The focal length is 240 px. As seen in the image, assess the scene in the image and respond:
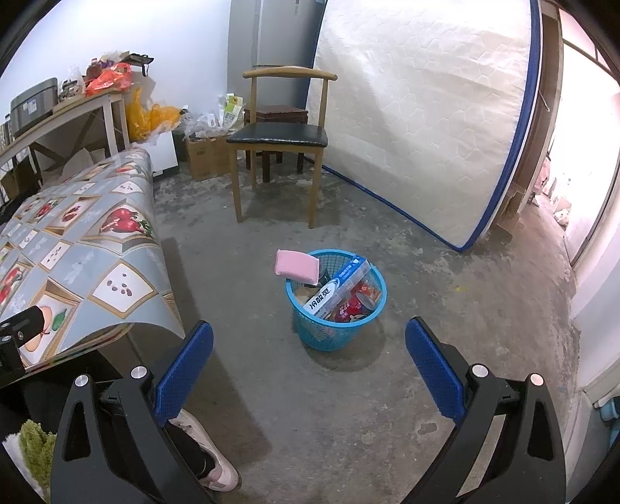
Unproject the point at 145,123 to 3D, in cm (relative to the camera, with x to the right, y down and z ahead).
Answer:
(-116.1, -95.0, 121.5)

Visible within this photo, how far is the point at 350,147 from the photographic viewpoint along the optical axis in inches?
55.54

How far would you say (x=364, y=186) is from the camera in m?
1.44

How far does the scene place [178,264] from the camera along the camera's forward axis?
0.87m

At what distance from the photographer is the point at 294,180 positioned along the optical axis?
1477mm

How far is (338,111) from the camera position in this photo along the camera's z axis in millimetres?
1366

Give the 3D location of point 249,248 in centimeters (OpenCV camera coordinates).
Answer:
(-24.2, -3.1, 97.2)

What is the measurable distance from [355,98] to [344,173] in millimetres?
523

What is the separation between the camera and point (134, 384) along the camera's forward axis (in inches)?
2.14

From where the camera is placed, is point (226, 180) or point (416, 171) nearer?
point (416, 171)

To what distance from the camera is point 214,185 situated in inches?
54.37

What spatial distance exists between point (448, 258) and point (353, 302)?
2.557ft

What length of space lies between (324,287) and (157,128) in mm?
1690

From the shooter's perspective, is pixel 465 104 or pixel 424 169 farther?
pixel 424 169

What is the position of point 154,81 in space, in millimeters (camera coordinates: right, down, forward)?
(-1316, -1499, 1298)

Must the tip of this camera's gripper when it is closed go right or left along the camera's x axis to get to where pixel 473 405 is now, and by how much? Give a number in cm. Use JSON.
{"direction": "right", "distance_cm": 4.9}

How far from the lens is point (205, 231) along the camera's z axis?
103.5 centimetres

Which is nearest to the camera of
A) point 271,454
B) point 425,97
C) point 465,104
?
point 271,454

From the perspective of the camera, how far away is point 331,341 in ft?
1.94

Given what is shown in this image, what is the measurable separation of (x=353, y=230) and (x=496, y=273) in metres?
0.84

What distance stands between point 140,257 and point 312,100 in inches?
68.91

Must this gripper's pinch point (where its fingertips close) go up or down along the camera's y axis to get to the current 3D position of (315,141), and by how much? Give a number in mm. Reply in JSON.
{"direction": "up", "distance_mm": 474}

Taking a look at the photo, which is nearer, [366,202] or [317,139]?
[317,139]

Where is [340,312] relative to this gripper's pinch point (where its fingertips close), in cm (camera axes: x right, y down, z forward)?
(7.7, 9.9, 43.0)

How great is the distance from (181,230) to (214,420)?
865mm

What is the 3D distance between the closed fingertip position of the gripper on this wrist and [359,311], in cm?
42.7

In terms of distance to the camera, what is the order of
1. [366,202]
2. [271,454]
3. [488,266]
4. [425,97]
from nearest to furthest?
1. [271,454]
2. [425,97]
3. [488,266]
4. [366,202]
